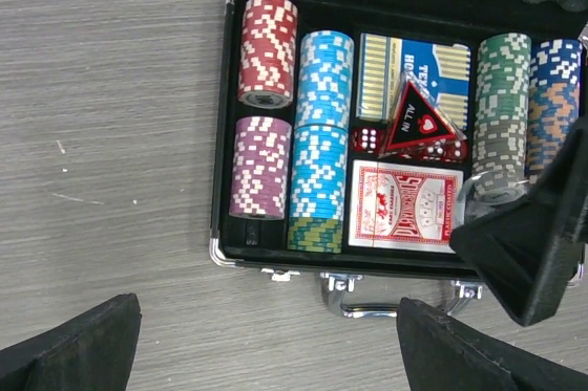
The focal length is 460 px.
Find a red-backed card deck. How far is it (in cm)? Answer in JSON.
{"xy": [403, 194], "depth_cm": 34.8}
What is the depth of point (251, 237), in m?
0.33
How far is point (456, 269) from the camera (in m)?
0.34
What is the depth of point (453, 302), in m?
0.36
